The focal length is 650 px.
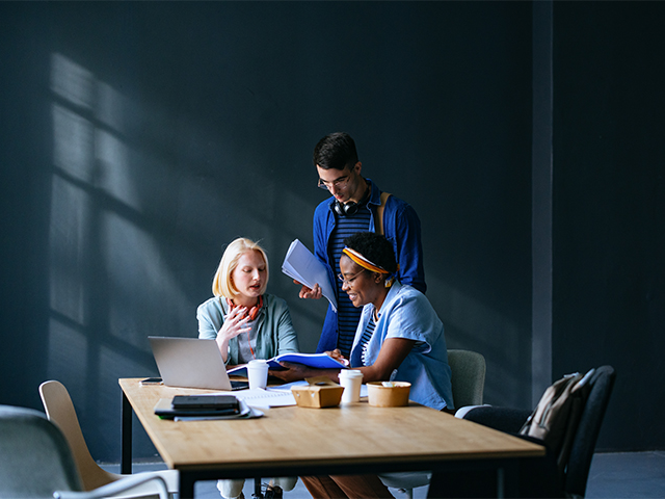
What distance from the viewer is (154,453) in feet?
12.8

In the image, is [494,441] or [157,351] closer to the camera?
[494,441]

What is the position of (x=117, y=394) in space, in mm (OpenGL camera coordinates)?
(-1279, -864, -3879)

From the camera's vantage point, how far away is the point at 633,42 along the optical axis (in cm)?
426

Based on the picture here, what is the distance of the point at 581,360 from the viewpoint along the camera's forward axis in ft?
13.7

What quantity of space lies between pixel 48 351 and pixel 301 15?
8.44 feet

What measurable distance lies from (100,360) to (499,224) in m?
2.66

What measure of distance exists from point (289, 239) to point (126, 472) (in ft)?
6.36

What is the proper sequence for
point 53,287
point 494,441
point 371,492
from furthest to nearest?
1. point 53,287
2. point 371,492
3. point 494,441

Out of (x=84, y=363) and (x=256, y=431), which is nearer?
(x=256, y=431)

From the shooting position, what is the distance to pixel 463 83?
4276 millimetres

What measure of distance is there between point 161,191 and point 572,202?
8.57 feet

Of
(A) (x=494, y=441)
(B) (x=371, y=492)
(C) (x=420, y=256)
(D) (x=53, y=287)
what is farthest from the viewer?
(D) (x=53, y=287)

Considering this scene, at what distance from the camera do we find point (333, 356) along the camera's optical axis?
7.68 feet

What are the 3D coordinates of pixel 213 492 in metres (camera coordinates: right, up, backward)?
(-0.61, -1.24, -3.32)

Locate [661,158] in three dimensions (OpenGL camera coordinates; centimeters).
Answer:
(219, 61, -428)

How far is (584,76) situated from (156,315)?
3.13 m

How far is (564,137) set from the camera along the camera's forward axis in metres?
4.18

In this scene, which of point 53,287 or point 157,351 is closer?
point 157,351

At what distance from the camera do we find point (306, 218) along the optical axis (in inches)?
161

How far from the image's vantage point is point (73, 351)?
3832mm

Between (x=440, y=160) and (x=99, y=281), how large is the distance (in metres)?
2.26

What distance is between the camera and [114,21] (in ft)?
12.9
